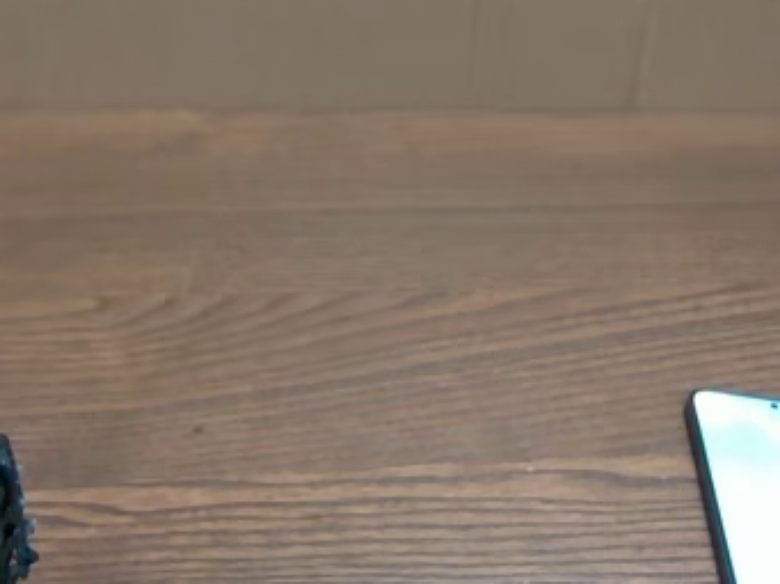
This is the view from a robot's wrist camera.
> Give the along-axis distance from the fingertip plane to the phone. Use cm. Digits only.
17.7
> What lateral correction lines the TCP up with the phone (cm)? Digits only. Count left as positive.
-16.1
